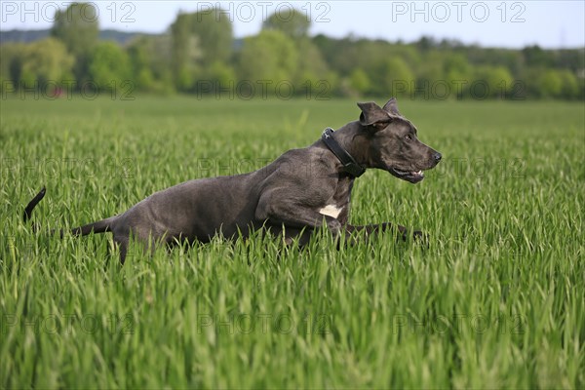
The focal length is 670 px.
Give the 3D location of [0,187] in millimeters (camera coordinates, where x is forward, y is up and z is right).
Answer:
(6680, 73, -2920)

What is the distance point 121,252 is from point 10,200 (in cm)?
235

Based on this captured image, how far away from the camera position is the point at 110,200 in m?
5.88

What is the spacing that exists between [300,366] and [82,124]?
17.0 meters

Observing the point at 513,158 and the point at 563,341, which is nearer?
the point at 563,341

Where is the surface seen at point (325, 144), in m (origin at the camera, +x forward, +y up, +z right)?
(4.61, 0.35, 0.23)

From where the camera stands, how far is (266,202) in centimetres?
441

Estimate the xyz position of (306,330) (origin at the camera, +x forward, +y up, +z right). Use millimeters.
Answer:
(3016, -610, 64)

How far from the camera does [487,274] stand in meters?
3.85

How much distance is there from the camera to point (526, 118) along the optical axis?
1572 inches

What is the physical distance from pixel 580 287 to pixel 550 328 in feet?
2.44

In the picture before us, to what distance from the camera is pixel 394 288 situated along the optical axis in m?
3.29

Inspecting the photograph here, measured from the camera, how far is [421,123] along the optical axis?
34.6 metres

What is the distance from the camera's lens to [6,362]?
269 cm

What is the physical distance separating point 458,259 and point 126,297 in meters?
1.72

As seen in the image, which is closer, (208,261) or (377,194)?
(208,261)

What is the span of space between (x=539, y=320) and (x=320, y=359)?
3.91 feet

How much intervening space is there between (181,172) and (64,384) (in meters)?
4.69

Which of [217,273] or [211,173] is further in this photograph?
[211,173]

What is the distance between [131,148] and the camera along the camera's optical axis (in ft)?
34.0

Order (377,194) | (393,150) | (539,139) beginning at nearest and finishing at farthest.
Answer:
(393,150) → (377,194) → (539,139)

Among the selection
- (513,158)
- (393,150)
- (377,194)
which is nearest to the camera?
(393,150)

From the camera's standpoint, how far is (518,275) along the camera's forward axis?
3.94 meters
